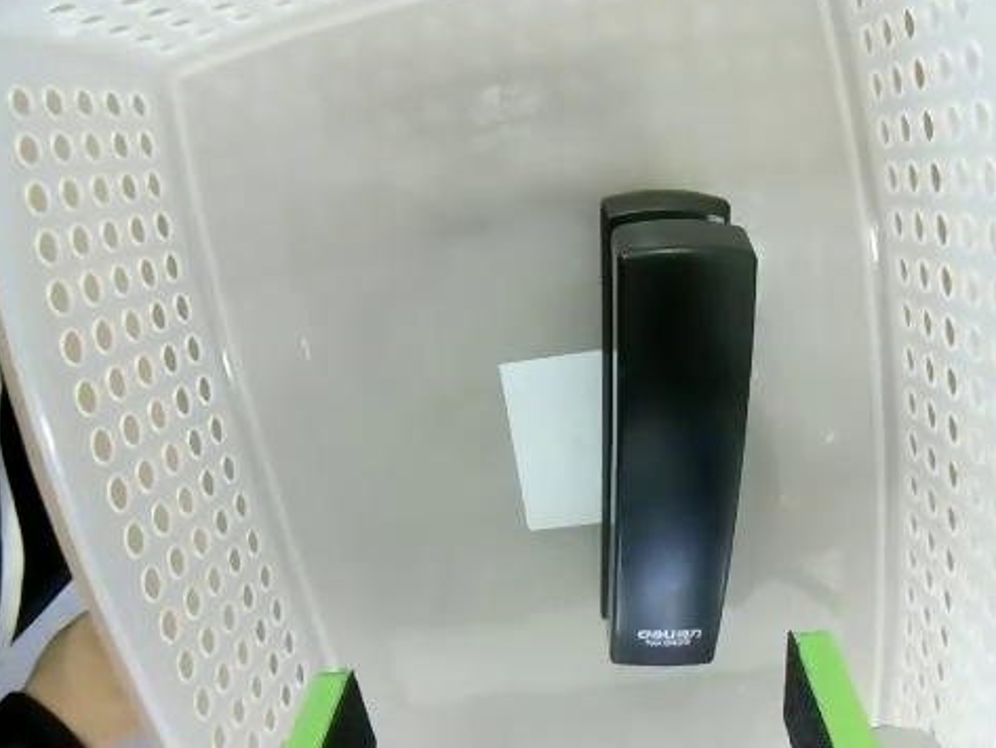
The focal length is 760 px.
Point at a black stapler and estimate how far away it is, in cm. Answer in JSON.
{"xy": [676, 456], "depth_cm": 16.2}
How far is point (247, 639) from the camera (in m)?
0.208
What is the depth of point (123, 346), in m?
0.172
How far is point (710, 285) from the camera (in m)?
0.141
